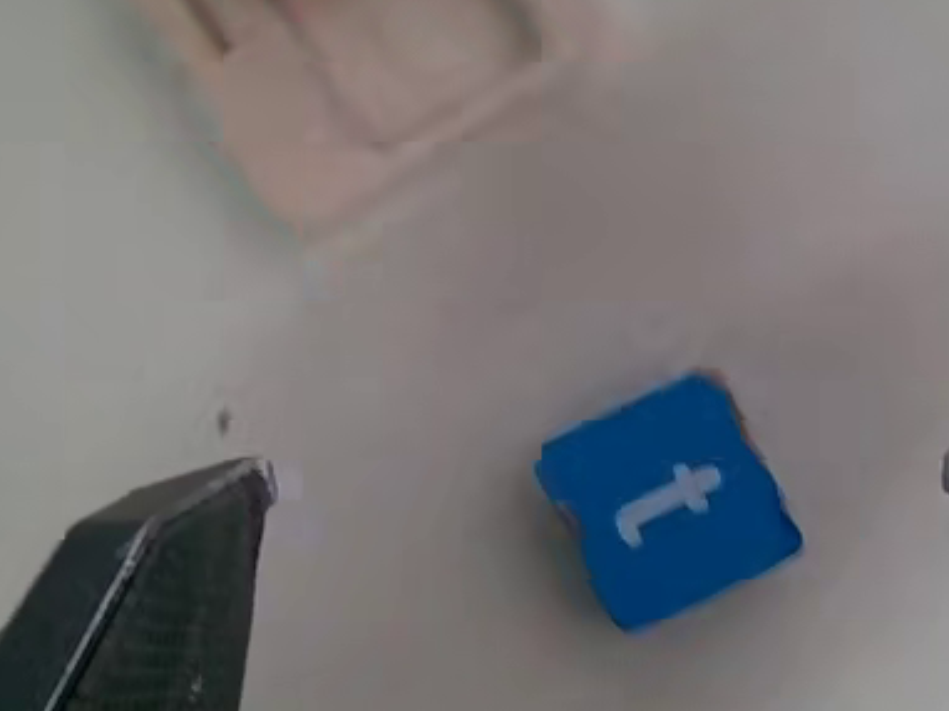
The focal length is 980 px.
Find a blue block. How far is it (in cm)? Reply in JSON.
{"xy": [672, 500], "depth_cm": 13.8}
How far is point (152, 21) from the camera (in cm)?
15.8
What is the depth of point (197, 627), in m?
0.080
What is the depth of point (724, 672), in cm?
14.2
